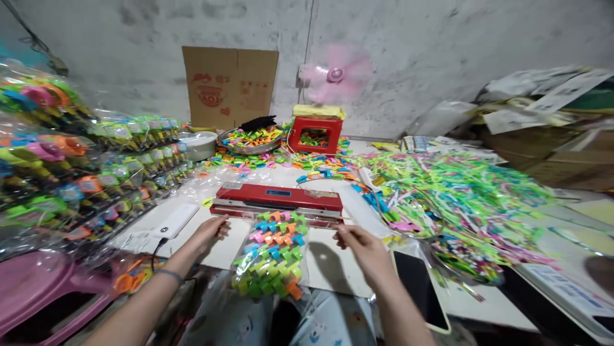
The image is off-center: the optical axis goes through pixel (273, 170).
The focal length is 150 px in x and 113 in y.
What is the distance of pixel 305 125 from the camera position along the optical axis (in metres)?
0.800

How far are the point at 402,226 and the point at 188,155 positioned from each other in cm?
89.1

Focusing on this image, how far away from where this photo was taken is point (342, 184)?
70.1 centimetres

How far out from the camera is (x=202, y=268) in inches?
30.49

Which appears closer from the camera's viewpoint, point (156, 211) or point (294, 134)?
point (156, 211)

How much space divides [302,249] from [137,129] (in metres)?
0.638

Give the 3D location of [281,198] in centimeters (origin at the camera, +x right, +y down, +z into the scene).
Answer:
(2.6, 12.6, 51.3)

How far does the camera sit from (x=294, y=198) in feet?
1.675

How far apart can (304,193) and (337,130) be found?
52.2cm

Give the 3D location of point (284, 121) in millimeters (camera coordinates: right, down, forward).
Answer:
(81, -539, 1223)

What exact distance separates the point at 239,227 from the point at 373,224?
1.504ft

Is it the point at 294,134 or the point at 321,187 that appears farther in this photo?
the point at 294,134

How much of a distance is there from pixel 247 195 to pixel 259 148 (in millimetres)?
382

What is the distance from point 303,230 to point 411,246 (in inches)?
13.76

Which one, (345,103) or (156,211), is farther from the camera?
(345,103)

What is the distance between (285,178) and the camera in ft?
2.423

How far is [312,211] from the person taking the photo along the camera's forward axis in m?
0.461

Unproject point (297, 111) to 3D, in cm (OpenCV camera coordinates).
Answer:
(12.4, -41.9, 79.3)

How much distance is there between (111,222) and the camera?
0.450 meters

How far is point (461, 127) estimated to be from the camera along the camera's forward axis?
2.900 ft

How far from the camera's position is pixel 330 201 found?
20.05 inches

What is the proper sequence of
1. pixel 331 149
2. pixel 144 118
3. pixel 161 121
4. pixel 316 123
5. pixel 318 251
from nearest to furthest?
pixel 318 251
pixel 144 118
pixel 161 121
pixel 316 123
pixel 331 149

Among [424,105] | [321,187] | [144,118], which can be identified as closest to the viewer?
[144,118]
